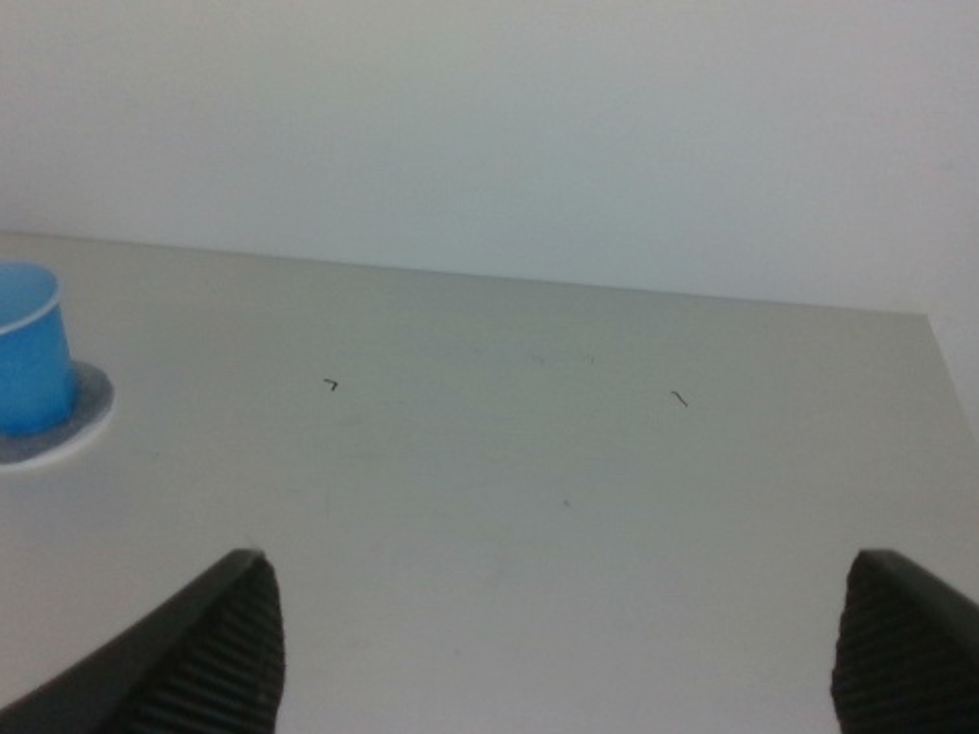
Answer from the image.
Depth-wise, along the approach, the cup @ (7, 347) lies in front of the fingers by 335 mm.
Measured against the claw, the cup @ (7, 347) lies left.
